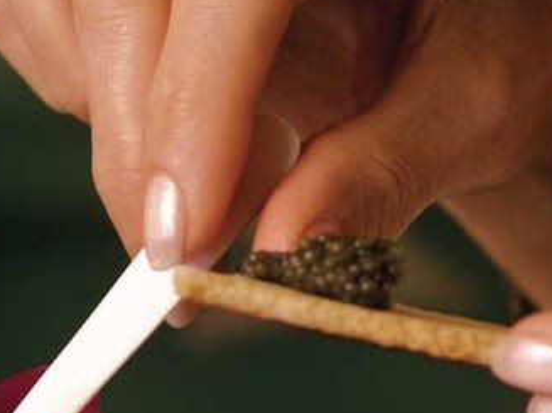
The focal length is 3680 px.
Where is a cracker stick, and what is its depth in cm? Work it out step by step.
Position in the image: (345, 316)
Opposite edges: (174, 282), (493, 346)
Size in the image = √((493 − 174)² + (346 − 282)²) = 325 px
Physical size ≈ 5.1 cm
Depth = focal length × physical size / size in the image = 3680 × 5.1 / 325 = 57.7 cm
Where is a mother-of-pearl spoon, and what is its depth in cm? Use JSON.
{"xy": [81, 364], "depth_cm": 62.3}
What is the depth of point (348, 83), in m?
0.810
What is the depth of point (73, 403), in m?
0.624
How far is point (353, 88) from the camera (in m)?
0.812
